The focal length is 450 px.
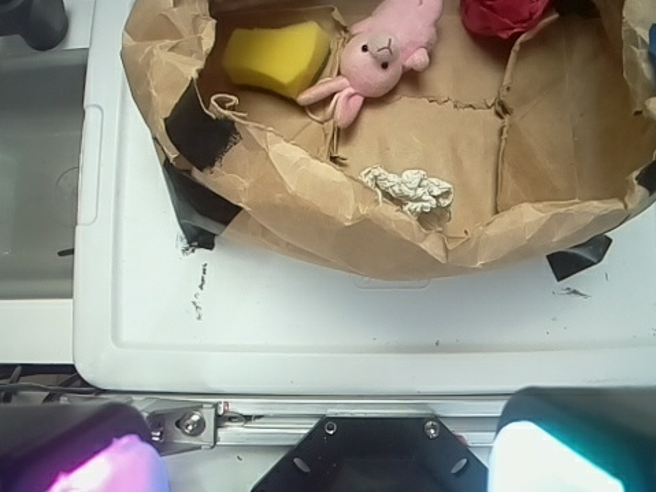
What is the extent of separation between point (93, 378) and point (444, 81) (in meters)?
0.30

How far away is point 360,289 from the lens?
28.7cm

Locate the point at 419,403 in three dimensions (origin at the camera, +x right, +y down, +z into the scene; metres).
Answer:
(0.058, 0.099, 0.280)

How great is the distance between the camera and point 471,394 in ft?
0.92

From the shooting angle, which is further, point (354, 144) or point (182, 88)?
point (354, 144)

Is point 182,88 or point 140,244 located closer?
point 182,88

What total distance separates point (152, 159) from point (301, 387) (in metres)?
0.18

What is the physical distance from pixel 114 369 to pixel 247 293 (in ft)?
0.34

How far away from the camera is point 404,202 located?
0.24 m

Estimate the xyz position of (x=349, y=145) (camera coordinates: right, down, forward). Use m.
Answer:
(0.014, -0.064, 0.292)

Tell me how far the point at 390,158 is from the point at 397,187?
0.06m

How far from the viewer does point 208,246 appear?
0.966 feet

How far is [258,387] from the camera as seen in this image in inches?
11.09

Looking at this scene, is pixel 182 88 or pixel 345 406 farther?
pixel 345 406

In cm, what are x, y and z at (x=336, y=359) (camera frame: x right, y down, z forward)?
(0.5, 7.1, 28.1)

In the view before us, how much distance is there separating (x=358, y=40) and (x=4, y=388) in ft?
1.11

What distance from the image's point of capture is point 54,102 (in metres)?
0.36

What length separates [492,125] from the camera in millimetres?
295

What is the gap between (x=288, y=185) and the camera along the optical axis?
171mm

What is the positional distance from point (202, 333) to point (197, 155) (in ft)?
0.48

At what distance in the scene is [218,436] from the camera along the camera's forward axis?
282 mm
